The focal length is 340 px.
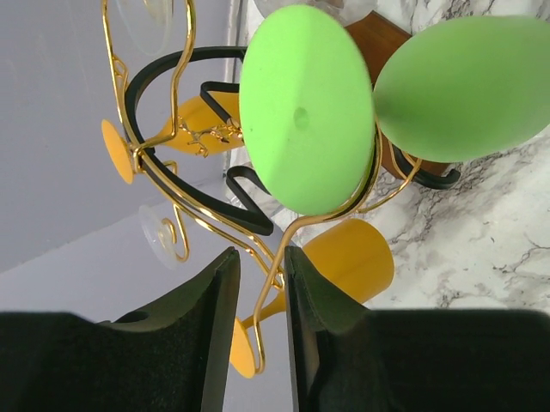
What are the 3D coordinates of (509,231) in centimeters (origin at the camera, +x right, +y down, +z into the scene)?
(24.0, 2.2, 34.6)

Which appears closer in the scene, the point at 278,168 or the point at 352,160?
the point at 352,160

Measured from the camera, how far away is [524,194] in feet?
1.057

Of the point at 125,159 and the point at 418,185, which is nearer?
the point at 125,159

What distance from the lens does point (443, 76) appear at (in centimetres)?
14.9

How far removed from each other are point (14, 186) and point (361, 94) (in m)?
0.583

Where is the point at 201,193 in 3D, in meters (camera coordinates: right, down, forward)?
(-0.051, -0.011, 0.223)

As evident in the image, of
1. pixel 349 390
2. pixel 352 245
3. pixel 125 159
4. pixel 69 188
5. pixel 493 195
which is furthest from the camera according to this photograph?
pixel 69 188

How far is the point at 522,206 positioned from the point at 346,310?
338 mm

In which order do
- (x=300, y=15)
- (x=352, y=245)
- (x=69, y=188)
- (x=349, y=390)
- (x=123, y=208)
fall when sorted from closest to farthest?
(x=349, y=390)
(x=300, y=15)
(x=352, y=245)
(x=69, y=188)
(x=123, y=208)

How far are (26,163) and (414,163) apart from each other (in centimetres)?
53.4

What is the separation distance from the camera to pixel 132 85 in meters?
0.285

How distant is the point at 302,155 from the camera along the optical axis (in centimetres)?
13.3

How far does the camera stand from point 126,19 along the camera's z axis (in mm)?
194

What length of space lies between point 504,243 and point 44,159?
2.059 feet

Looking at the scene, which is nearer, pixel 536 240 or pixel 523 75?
pixel 523 75

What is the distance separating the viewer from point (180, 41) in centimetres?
52.5

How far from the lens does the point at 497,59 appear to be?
14.6 cm

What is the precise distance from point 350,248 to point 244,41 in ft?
1.340

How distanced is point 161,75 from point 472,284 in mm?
545

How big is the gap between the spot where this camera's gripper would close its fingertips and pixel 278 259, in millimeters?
40

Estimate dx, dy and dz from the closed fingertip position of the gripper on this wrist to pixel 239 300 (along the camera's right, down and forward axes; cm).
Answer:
(-6.3, 14.5, 45.9)

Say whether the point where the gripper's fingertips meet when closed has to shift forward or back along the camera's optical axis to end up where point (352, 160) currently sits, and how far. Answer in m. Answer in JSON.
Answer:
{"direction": "back", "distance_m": 0.035}

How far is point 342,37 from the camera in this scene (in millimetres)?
102

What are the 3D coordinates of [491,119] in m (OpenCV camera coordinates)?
(0.099, -0.042, 0.155)

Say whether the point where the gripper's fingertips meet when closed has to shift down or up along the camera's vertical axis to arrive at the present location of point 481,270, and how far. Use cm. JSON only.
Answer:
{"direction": "down", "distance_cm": 5.1}

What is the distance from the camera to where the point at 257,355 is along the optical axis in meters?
0.248
